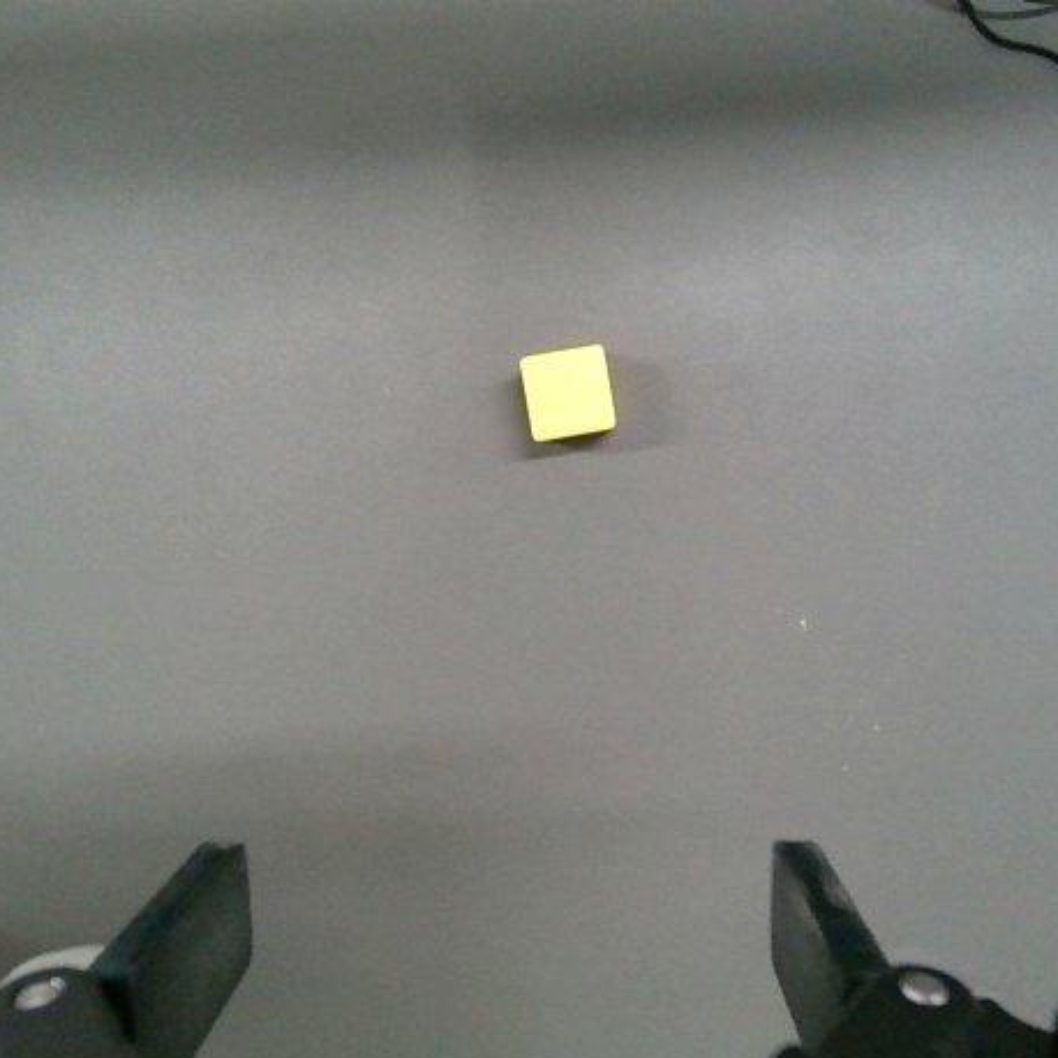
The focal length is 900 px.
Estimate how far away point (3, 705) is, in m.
0.63
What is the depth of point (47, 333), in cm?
59.2
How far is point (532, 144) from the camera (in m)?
0.55
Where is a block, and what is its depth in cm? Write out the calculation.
Pixel: (569, 382)
Endpoints: (527, 400), (612, 386)
Apparent size = √((612 - 527)² + (400 - 386)²) = 86 px
Physical size ≈ 5.0 cm
Distance from the camera = focal length × physical size / apparent size = 900 × 5.0 / 86 = 52.3 cm
